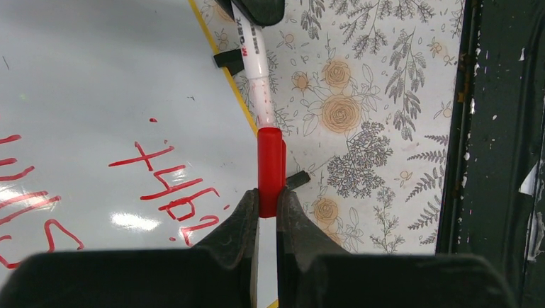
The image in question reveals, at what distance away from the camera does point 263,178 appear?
13.7 centimetres

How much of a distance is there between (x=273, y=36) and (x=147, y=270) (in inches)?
13.09

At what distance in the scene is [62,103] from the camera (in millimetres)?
241

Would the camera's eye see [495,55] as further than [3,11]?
Yes

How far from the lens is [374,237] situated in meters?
0.322

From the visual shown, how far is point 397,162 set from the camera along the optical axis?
0.310m

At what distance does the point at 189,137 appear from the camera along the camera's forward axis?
0.282 m

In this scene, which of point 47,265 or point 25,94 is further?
point 25,94

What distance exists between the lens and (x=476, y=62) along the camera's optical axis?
285 mm

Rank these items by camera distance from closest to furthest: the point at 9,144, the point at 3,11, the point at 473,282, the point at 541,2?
the point at 473,282 < the point at 9,144 < the point at 3,11 < the point at 541,2

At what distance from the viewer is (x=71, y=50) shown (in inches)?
10.02

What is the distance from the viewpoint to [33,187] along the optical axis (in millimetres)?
218

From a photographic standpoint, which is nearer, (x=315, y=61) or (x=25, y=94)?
(x=25, y=94)

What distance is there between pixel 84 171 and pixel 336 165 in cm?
23.2

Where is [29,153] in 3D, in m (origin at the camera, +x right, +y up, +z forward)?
(-0.177, 0.000, 0.223)

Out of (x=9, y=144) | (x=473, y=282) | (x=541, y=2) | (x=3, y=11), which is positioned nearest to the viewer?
(x=473, y=282)

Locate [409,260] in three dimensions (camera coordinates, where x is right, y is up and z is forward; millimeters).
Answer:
(15, -12, 33)

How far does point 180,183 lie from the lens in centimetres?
26.8

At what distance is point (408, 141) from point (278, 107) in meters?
0.141

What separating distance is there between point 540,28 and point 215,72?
30.4cm

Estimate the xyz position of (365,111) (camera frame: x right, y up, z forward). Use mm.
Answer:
(96, 44, 315)

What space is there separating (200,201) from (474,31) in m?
0.301

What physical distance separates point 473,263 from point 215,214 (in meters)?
0.256
